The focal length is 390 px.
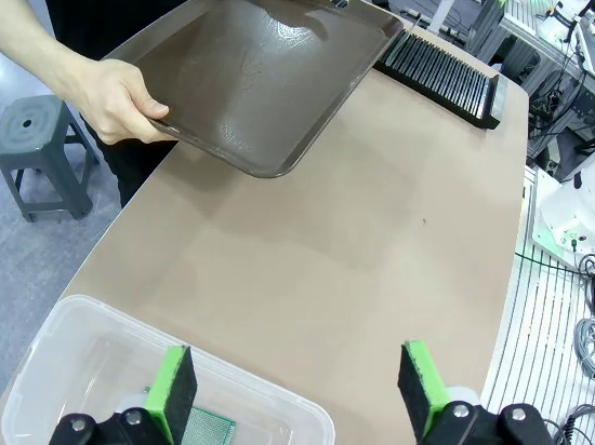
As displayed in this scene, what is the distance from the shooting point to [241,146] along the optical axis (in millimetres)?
418

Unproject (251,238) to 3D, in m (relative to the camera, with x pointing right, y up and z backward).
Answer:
(-0.064, -0.022, -0.542)

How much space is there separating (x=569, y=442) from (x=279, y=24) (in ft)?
3.16

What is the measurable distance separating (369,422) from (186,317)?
274 millimetres

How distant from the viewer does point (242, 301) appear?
0.50m

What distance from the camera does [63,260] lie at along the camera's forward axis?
1.29 meters

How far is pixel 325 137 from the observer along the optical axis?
2.138 feet

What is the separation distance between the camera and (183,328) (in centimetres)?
46.8

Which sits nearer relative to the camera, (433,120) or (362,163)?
(362,163)

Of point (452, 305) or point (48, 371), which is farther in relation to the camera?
point (452, 305)

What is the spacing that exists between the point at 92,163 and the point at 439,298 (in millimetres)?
1439

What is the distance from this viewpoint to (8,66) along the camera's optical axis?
1.64 m

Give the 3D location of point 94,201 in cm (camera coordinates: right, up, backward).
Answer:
(-81.4, 8.8, -142.3)

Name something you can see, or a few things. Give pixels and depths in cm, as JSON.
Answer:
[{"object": "dotted green rectangle", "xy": [198, 440], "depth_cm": 40.6}]

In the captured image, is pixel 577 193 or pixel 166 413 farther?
pixel 577 193

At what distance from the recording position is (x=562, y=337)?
0.72 meters

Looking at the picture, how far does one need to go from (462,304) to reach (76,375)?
1.832 ft

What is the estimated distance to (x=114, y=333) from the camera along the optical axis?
0.43m
